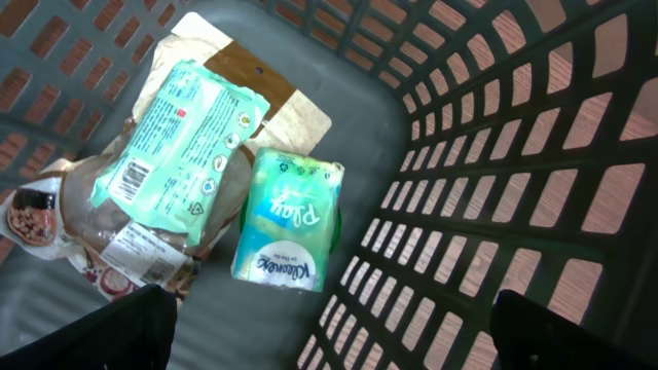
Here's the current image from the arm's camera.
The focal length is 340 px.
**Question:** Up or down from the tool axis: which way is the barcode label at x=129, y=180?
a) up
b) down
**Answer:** b

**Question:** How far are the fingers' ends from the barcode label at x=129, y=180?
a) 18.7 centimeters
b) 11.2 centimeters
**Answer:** a

